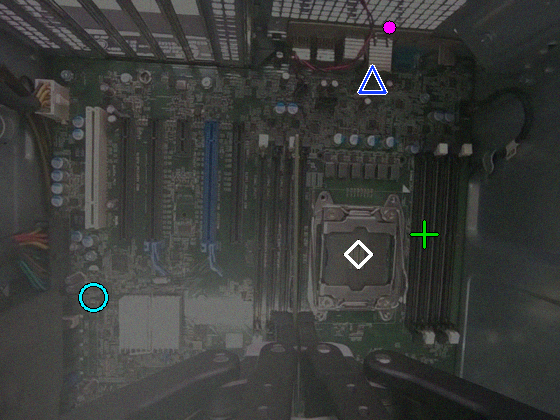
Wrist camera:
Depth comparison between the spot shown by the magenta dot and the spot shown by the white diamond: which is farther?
the spot shown by the white diamond
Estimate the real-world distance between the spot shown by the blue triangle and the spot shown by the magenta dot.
around 4.0 centimetres
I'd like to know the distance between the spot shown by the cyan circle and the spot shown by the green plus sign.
around 26.4 centimetres
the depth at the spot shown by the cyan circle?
around 26.2 centimetres
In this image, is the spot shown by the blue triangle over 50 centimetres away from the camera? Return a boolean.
false
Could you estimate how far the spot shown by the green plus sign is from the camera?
around 27.8 centimetres
